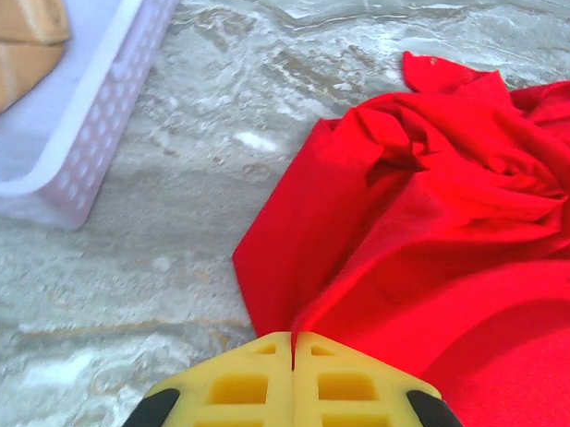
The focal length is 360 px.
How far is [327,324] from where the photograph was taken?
0.207 m

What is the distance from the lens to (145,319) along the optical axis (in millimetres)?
221

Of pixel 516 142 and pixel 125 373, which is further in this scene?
pixel 516 142

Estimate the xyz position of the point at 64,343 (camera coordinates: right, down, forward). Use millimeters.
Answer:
(-129, 76, 209)

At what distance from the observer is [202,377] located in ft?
0.221

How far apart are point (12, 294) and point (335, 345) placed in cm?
22.0

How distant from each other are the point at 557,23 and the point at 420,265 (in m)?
0.365

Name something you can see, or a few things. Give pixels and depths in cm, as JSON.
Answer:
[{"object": "basket", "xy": [90, 152], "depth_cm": 21.2}, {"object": "t-shirt", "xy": [430, 235], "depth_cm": 21.5}]

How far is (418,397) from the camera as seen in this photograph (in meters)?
0.061

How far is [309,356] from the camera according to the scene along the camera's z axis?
0.250 ft

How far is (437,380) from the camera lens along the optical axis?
20.0cm

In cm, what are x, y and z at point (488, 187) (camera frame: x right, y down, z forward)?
(13.4, -1.7, 23.6)

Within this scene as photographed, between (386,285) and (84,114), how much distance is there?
19.1cm

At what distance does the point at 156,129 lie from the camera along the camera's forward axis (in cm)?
26.9

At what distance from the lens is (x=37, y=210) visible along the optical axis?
196mm

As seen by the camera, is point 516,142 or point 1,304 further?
point 516,142

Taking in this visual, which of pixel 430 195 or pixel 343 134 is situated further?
pixel 343 134

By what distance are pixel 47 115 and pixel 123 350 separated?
171 millimetres
